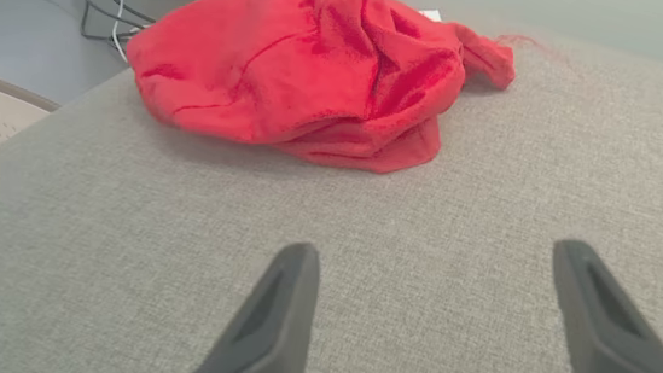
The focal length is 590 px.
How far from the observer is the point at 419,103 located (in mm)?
277

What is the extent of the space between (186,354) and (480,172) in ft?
0.53

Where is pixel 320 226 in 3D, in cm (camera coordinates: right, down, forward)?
(-0.5, 1.8, 27.1)

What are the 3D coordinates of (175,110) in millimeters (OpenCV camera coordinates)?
(-72, -36, 298)

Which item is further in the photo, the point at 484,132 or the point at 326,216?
the point at 484,132

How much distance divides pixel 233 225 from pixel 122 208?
0.05 m

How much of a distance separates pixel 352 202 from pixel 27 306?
13.3cm

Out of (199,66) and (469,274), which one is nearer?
(469,274)

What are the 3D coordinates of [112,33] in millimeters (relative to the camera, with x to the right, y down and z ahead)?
(-427, -304, 1263)

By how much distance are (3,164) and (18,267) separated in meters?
0.08

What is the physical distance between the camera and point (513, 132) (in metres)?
0.33

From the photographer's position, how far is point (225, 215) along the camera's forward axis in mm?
276

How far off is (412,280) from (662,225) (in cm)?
13.2

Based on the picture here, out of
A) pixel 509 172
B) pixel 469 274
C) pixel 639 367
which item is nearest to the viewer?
pixel 639 367

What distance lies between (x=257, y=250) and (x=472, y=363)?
0.10 m

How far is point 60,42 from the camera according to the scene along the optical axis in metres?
1.24

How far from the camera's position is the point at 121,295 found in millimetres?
248

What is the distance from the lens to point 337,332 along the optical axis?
0.23 meters

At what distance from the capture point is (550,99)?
1.205 feet

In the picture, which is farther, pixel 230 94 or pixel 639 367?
pixel 230 94

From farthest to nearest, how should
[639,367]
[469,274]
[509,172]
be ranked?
[509,172] → [469,274] → [639,367]

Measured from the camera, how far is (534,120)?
1.132ft

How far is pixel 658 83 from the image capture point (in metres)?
0.41
